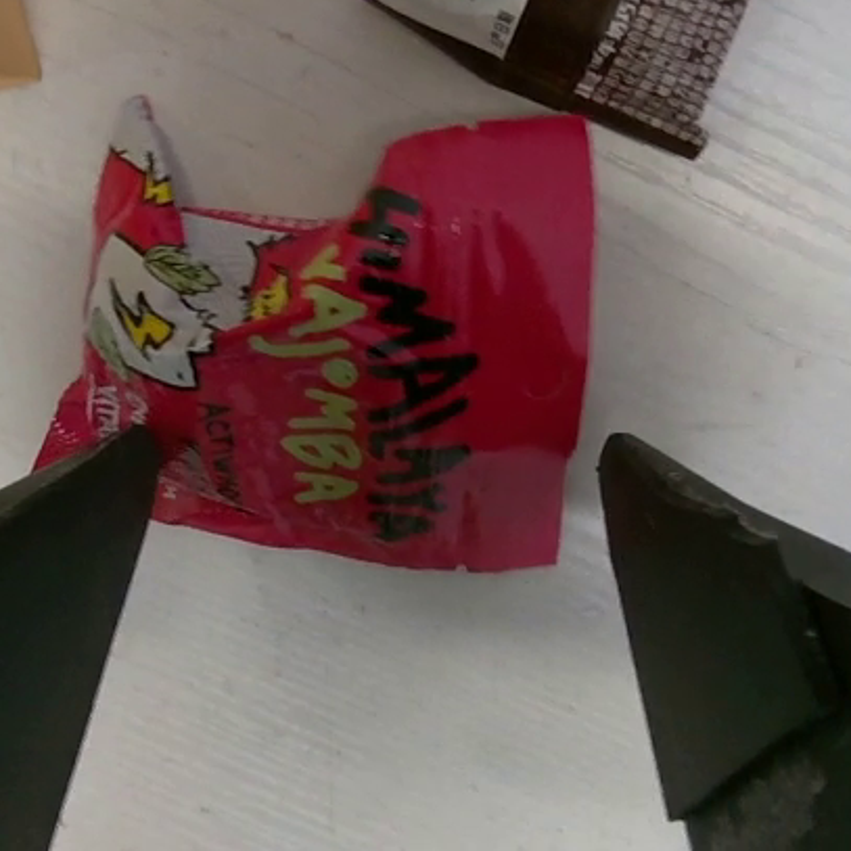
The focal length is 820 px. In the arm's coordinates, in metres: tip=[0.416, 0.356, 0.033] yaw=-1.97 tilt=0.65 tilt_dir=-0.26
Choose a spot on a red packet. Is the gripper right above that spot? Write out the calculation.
Red packet: pixel (356, 385)
Going straight down, the gripper lands at: (375, 452)
Gap right in the image: about 0.000 m
Gap up in the image: about 0.018 m
Image right, in the arm's axes = (cos(yaw), sin(yaw)) = (cos(-1.97), sin(-1.97)) = (-0.389, -0.921)
Image up, in the arm's axes = (-sin(yaw), cos(yaw)) = (0.921, -0.389)
Move = gap right * image right + gap up * image up = 0.000 * (-0.389, -0.921) + 0.018 * (0.921, -0.389) = (0.017, -0.007) m
New position = tip + move = (0.416, 0.356) + (0.017, -0.007) = (0.433, 0.349) m
Length of the move = sqrt(0.017^2 + (-0.007)^2) = 0.018 m
Lined up (within 0.02 m)? 0.018 < 0.02, so yes
